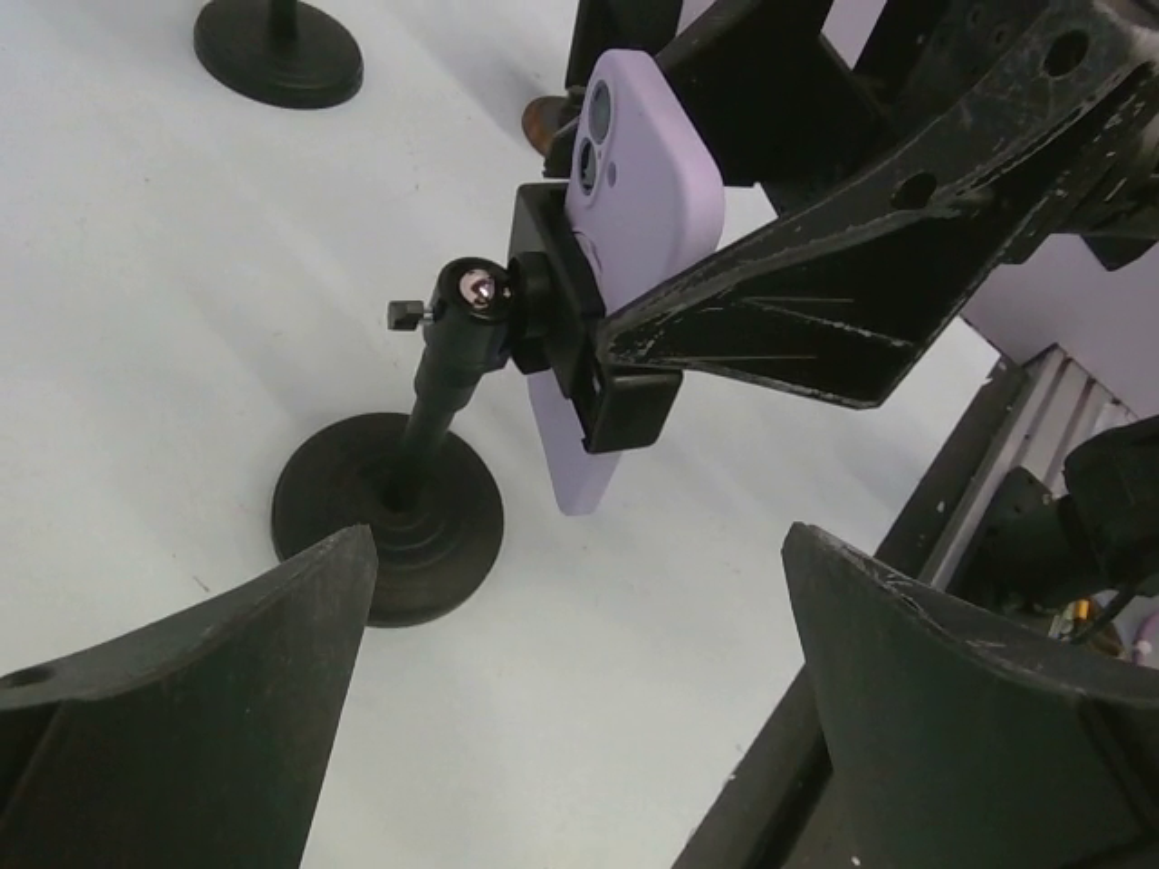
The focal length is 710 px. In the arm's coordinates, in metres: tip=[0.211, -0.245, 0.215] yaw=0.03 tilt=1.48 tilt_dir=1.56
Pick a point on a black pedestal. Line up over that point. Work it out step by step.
Black pedestal: pixel (440, 544)
Where the gripper would land: (418, 728)
Offset right in the image ≈ -0.002 m
Offset up in the image ≈ 0.083 m
Image right, in the arm's axes = (cos(yaw), sin(yaw)) = (cos(0.03), sin(0.03)) = (1.000, 0.030)
Image up, in the arm's axes = (-sin(yaw), cos(yaw)) = (-0.030, 1.000)
Move = offset right × image right + offset up × image up = -0.002 × (1.000, 0.030) + 0.083 × (-0.030, 1.000) = (-0.004, 0.083) m
Goal = tip + move = (0.211, -0.245) + (-0.004, 0.083) = (0.207, -0.162) m
Length of the move = √((-0.004)² + 0.083²) = 0.083 m
Lined up before moving (within 0.02 m)? 0.083 ≥ 0.02, so no
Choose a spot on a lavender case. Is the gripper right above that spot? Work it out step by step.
Lavender case: pixel (645, 189)
Where the gripper would land: (418, 728)
Offset right in the image ≈ 0.012 m
Offset up in the image ≈ 0.089 m
Image right, in the arm's axes = (cos(yaw), sin(yaw)) = (cos(0.03), sin(0.03)) = (1.000, 0.030)
Image up, in the arm's axes = (-sin(yaw), cos(yaw)) = (-0.030, 1.000)
Move = offset right × image right + offset up × image up = 0.012 × (1.000, 0.030) + 0.089 × (-0.030, 1.000) = (0.009, 0.089) m
Goal = tip + move = (0.211, -0.245) + (0.009, 0.089) = (0.220, -0.156) m
Length of the move = √(0.009² + 0.089²) = 0.089 m
Lined up (within 0.02 m)? 0.089 ≥ 0.02, so no
